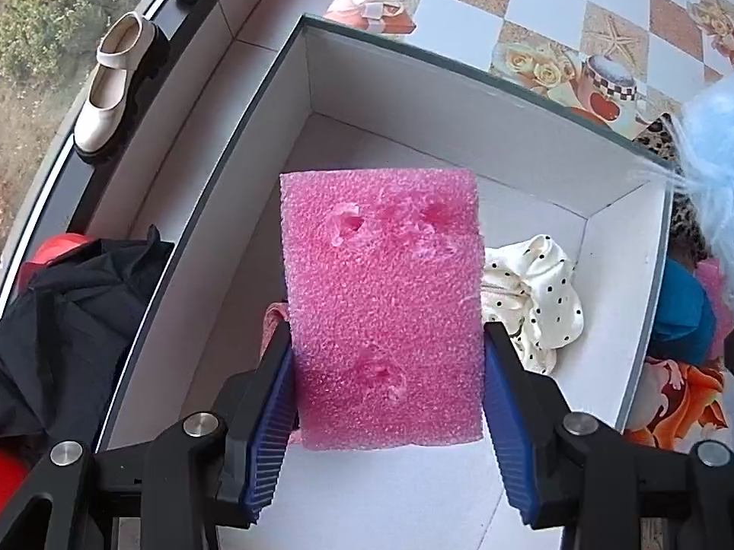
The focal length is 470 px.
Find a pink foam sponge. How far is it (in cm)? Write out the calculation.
Location: (381, 249)
Edge pixels: (289, 312), (479, 305)
Size in the image = sqrt((479 - 289)^2 + (312 - 305)^2) = 190 px
Real size ≈ 4.4 cm
Distance from the camera = focal length * real size / size in the image = 470 * 4.4 / 190 = 10.9 cm
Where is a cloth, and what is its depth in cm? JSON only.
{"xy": [51, 363], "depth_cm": 37.3}
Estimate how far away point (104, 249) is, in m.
0.459
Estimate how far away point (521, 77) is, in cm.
32.6
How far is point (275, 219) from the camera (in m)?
0.278
